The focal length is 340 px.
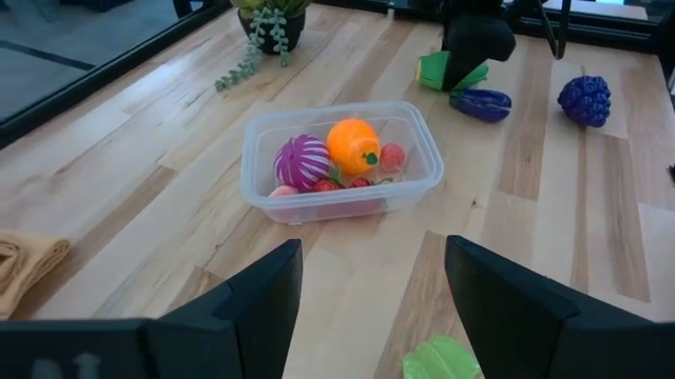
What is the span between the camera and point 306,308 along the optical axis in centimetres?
26.8

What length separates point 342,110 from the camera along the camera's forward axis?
35.2 centimetres

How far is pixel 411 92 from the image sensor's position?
0.460 meters

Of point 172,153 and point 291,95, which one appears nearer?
point 172,153

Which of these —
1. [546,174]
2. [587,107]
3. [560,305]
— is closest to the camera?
[560,305]

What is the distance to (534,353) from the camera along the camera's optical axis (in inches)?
2.52

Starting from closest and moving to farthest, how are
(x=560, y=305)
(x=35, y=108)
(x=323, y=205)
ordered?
(x=560, y=305)
(x=323, y=205)
(x=35, y=108)

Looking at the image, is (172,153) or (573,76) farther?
(573,76)

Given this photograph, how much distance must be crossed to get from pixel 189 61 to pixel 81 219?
12.13 inches

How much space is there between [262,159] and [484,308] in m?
0.282

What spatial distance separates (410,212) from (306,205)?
0.352 ft

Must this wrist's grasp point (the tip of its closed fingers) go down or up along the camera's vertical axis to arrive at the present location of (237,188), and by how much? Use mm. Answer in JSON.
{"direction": "up", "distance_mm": 24}

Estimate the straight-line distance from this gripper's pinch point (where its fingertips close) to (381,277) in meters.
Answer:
0.183

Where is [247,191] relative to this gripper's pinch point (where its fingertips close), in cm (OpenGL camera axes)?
(-8.7, 2.1, -17.1)

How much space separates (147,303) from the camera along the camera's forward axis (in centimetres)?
27.4

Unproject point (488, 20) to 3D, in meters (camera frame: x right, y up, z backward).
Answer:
(0.152, 0.177, -0.347)

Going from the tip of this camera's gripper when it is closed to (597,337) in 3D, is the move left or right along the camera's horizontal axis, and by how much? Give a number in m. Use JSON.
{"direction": "right", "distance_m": 0.028}

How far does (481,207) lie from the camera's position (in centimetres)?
32.9

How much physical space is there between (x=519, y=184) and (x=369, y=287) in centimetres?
19.2

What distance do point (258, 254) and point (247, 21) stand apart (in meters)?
0.369

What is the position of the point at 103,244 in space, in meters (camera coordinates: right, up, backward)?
(-0.218, -0.048, -0.312)

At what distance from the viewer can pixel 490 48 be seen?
0.333 m

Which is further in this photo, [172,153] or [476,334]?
[172,153]

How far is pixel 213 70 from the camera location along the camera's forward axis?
1.686 ft

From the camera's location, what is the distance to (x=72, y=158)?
0.390m

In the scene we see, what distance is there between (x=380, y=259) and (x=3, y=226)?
14.29 inches

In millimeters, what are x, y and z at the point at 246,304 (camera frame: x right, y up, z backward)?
(-18, -21, -64)
